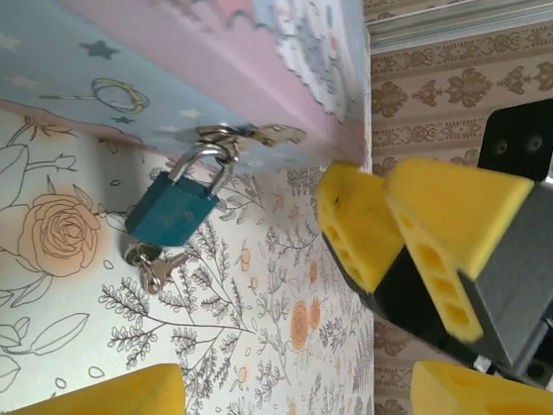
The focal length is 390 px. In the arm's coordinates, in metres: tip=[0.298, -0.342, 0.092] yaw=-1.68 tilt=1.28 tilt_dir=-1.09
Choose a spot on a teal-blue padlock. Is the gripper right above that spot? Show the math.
Teal-blue padlock: pixel (174, 207)
Where the gripper would land: (66, 359)
Error right in the image ≈ 0.017 m
Error up in the image ≈ 0.050 m
Image right, in the arm's axes = (cos(yaw), sin(yaw)) = (cos(-1.68), sin(-1.68)) = (-0.109, -0.994)
Image up, in the arm's axes = (-sin(yaw), cos(yaw)) = (0.994, -0.109)
Move = error right × image right + error up × image up = 0.017 × (-0.109, -0.994) + 0.050 × (0.994, -0.109) = (0.048, -0.022) m
Goal = tip + move = (0.298, -0.342) + (0.048, -0.022) = (0.346, -0.364) m
Distance to move = √(0.048² + (-0.022)²) = 0.053 m
Lined up (within 0.02 m)? 0.053 ≥ 0.02, so no
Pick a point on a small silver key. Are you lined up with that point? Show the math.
Small silver key: pixel (156, 267)
Where the gripper would land: (66, 359)
Error right in the image ≈ 0.039 m
Error up in the image ≈ 0.030 m
Image right, in the arm's axes = (cos(yaw), sin(yaw)) = (cos(-1.68), sin(-1.68)) = (-0.109, -0.994)
Image up, in the arm's axes = (-sin(yaw), cos(yaw)) = (0.994, -0.109)
Move = error right × image right + error up × image up = 0.039 × (-0.109, -0.994) + 0.030 × (0.994, -0.109) = (0.026, -0.042) m
Goal = tip + move = (0.298, -0.342) + (0.026, -0.042) = (0.324, -0.384) m
Distance to move = √(0.026² + (-0.042)²) = 0.049 m
Lined up (within 0.02 m)? 0.049 ≥ 0.02, so no
